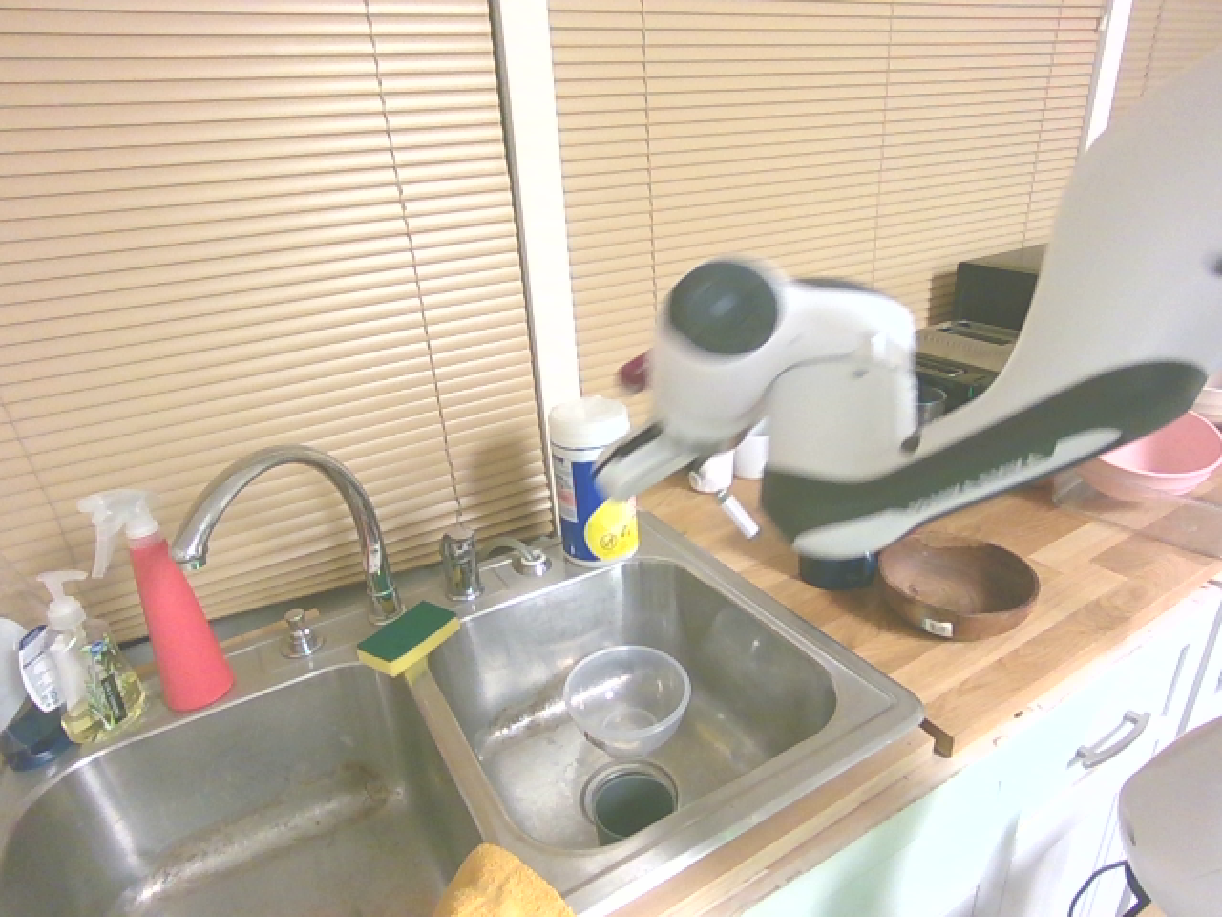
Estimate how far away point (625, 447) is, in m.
0.606
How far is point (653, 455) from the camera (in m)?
0.622
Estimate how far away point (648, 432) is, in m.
0.610
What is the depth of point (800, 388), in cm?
49.7
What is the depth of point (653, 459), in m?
0.621
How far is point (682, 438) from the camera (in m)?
0.588
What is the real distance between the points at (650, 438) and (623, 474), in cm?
3.9
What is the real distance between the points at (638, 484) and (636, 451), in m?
0.046
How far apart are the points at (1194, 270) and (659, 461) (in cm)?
38.2
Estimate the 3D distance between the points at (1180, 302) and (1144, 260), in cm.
2.3
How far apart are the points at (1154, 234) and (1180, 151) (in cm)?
3.2
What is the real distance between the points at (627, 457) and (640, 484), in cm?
5.5
